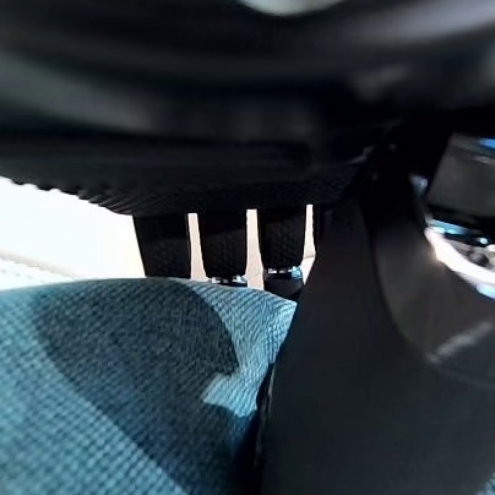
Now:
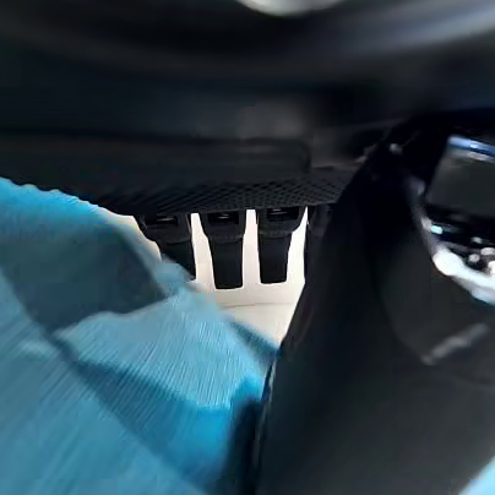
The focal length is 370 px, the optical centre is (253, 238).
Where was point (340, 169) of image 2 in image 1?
on the gripper
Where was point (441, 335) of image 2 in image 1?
on the gripper
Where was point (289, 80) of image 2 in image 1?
on the gripper
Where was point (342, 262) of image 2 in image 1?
on the gripper
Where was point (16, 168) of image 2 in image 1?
on the gripper
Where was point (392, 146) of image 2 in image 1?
on the gripper
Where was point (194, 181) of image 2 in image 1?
on the gripper
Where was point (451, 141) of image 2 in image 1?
on the gripper
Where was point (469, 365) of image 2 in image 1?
on the gripper
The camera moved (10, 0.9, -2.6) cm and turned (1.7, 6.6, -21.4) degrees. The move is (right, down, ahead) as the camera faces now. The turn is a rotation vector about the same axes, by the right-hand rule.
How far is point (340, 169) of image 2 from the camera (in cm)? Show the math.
In image 1: it moves with the camera, so can't triangulate
Estimated depth ~ 6.5 cm
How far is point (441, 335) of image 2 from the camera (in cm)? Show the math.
In image 1: it moves with the camera, so can't triangulate
Estimated depth ~ 4.6 cm
